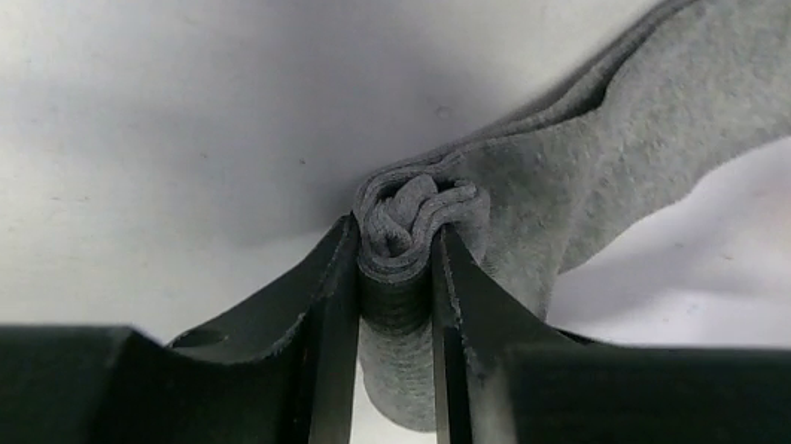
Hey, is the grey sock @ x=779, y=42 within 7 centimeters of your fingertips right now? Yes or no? No.
